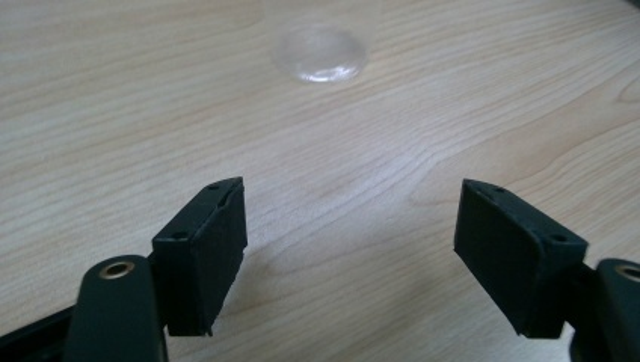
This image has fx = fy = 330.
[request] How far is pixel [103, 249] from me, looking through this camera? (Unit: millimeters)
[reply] 112 millimeters
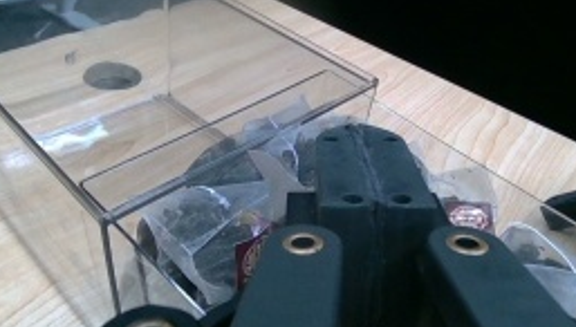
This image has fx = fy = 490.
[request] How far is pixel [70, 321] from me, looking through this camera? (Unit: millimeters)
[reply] 252 millimeters
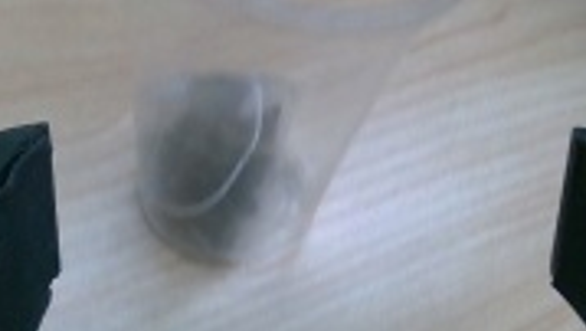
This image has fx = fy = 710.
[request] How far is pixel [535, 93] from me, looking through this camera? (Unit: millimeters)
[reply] 255 millimeters
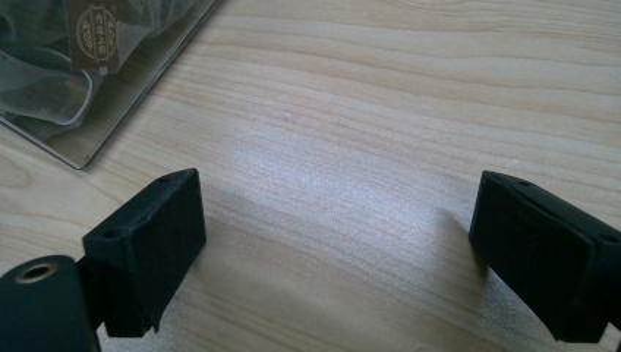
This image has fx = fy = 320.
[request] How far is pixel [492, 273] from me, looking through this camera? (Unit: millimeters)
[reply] 95 millimeters
